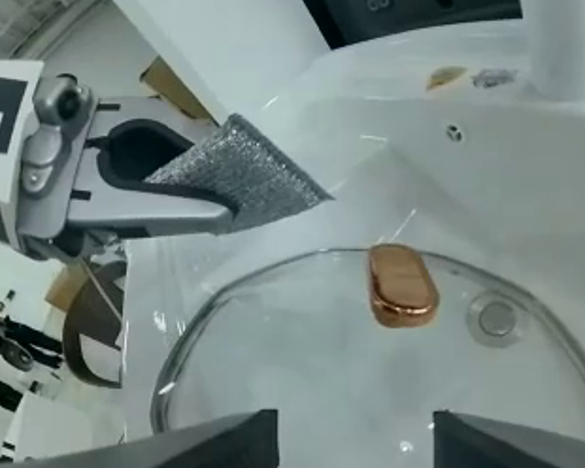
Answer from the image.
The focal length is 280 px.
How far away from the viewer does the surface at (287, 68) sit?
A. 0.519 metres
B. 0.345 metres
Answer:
A. 0.519 metres
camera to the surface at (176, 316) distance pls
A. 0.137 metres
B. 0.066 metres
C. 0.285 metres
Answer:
C. 0.285 metres
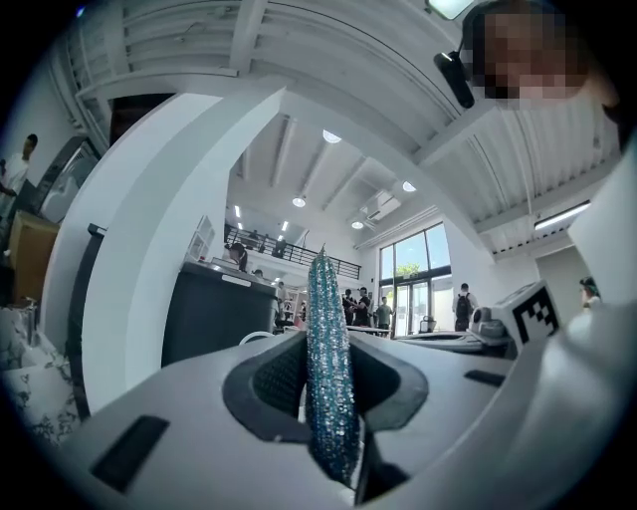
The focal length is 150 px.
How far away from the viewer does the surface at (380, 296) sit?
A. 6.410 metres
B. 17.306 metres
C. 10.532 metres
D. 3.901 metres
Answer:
A. 6.410 metres
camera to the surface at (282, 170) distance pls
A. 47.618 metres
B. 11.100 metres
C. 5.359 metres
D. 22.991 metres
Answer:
C. 5.359 metres
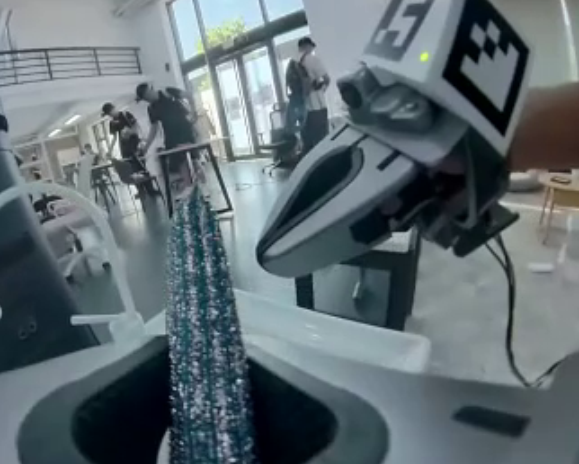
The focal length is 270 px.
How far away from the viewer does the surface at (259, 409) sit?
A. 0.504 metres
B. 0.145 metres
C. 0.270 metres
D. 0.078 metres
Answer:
D. 0.078 metres
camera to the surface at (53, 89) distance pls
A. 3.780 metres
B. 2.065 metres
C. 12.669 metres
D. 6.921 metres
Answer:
A. 3.780 metres
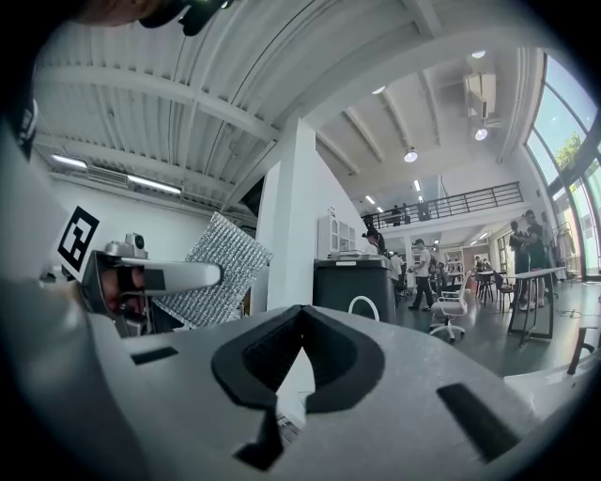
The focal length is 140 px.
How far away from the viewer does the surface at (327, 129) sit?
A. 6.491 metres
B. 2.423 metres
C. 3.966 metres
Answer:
C. 3.966 metres
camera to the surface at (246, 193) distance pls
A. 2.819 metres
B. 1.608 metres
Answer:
A. 2.819 metres
